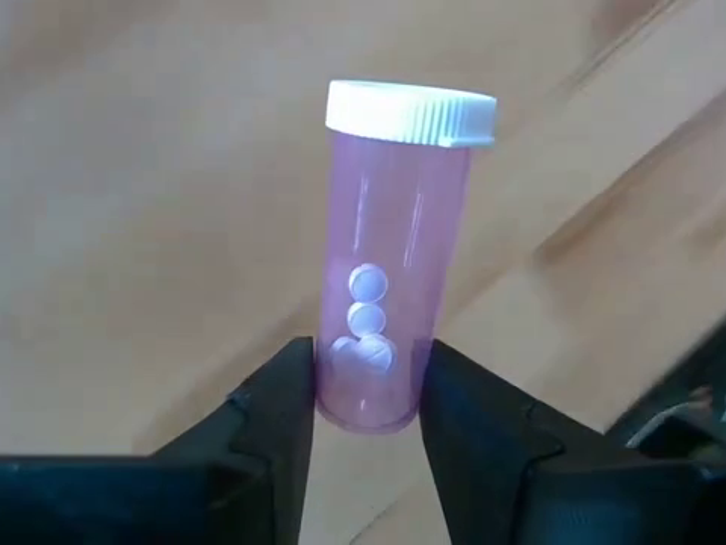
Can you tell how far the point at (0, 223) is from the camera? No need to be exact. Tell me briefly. 0.11 metres from the camera.
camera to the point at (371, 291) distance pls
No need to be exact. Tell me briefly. Estimated at 0.09 metres.
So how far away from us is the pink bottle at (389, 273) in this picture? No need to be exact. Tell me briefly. It's about 0.09 metres away.
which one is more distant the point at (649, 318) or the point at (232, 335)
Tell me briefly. The point at (649, 318).
